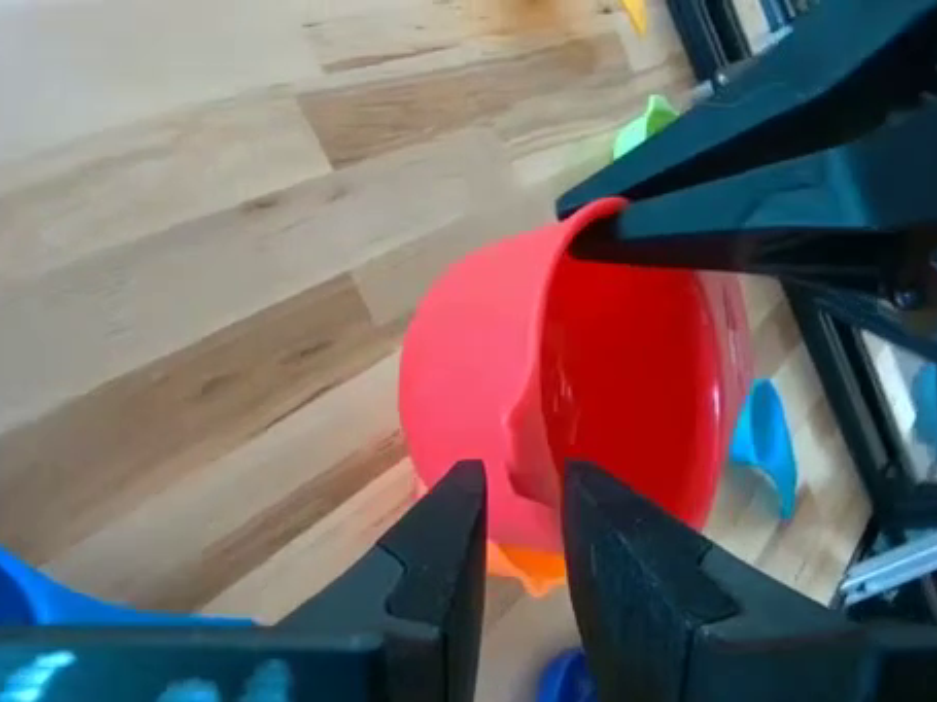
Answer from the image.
Taken left-right from the claw, the red cup is located 2 centimeters to the right.
